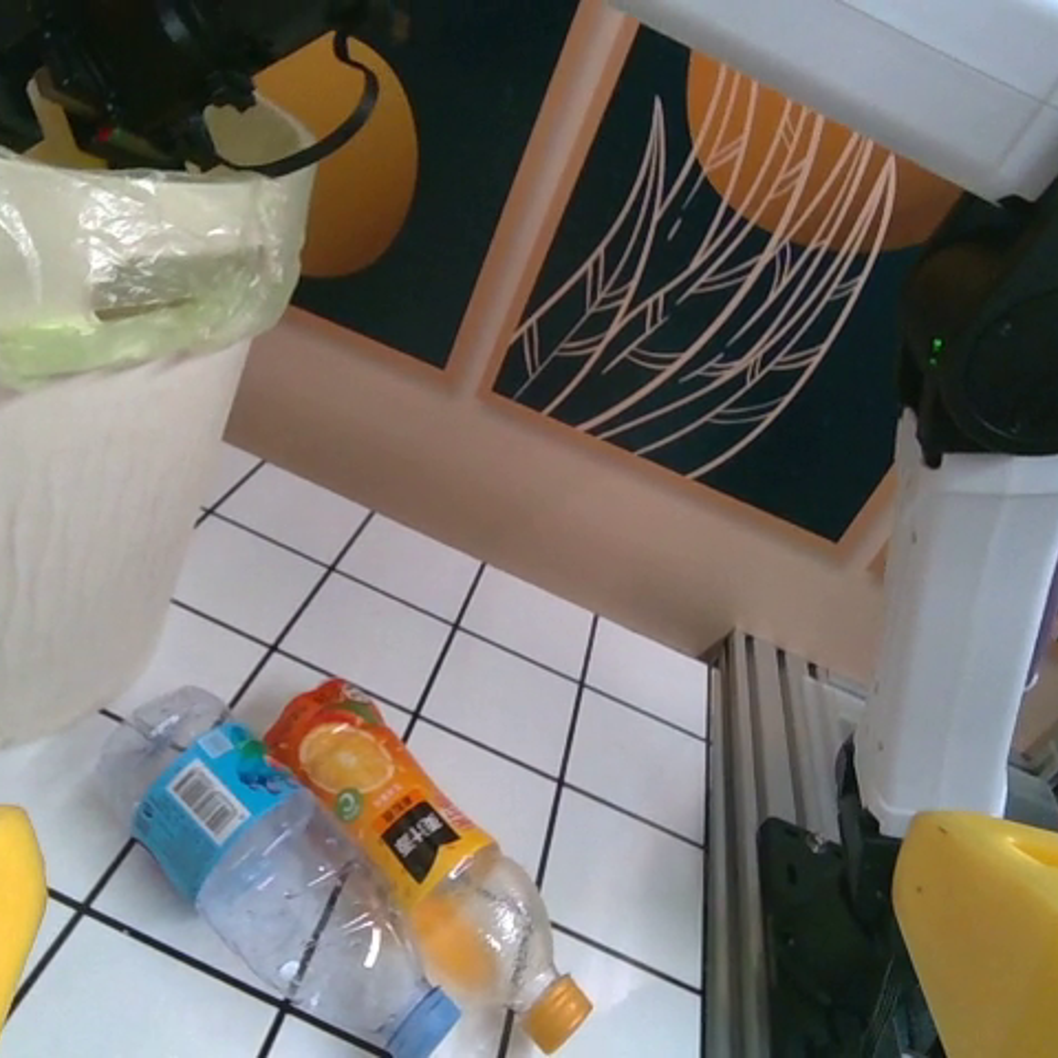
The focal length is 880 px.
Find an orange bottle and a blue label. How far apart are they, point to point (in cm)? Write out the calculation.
Orange bottle: at (472, 904), depth ≈ 40.1 cm
Blue label: at (223, 783), depth ≈ 38.3 cm
Offset in the image plane ≈ 12.6 cm
Depth offset = 40.1 - 38.3 = 1.8 cm
Distance = √(offset in the image plane² + depth offset²) = √(12.6² + 1.8²) = 12.7 cm
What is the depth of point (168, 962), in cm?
38.1
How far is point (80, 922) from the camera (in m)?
0.381
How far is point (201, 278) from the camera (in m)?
0.310
